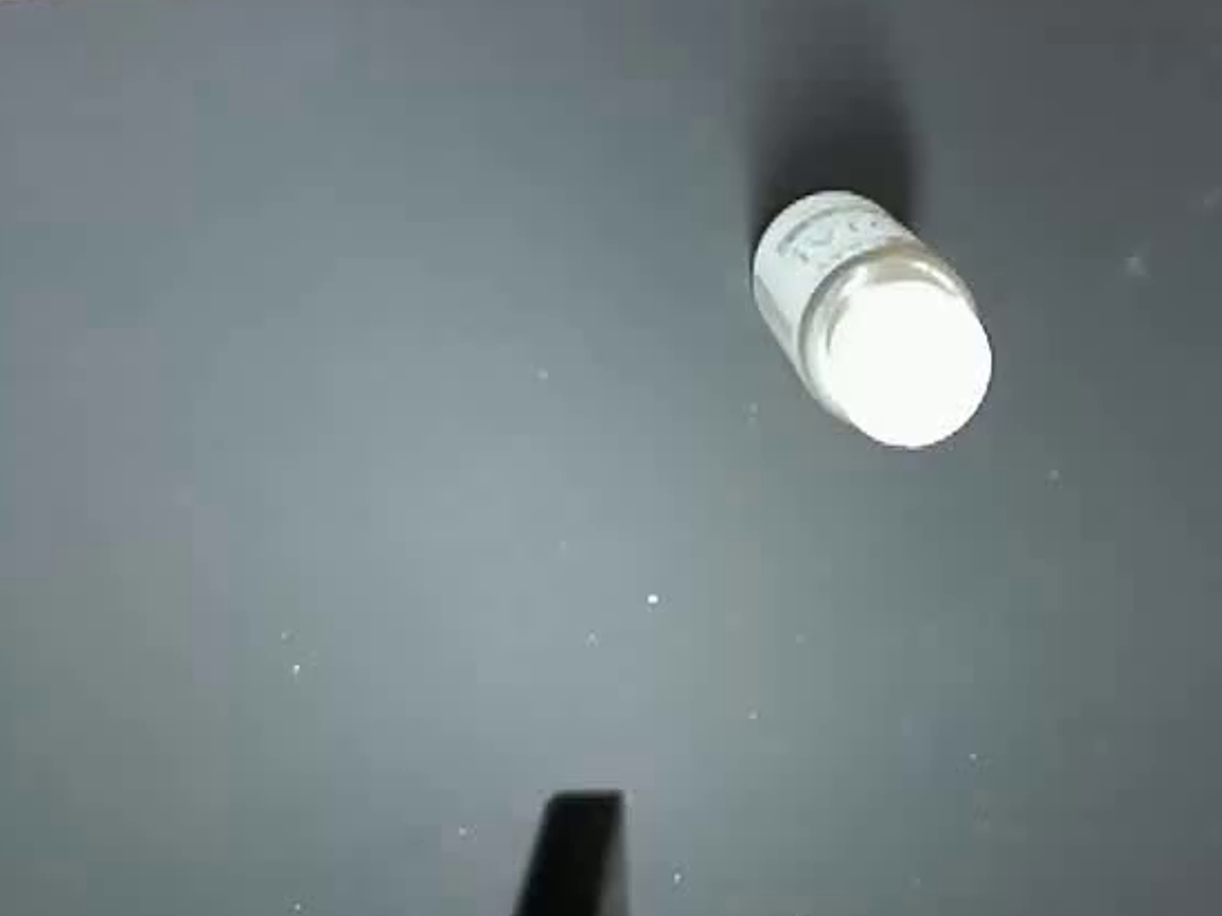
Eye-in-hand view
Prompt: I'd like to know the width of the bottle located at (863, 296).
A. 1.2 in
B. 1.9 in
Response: B

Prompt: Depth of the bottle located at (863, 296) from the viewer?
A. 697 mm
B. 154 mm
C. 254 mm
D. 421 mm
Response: D

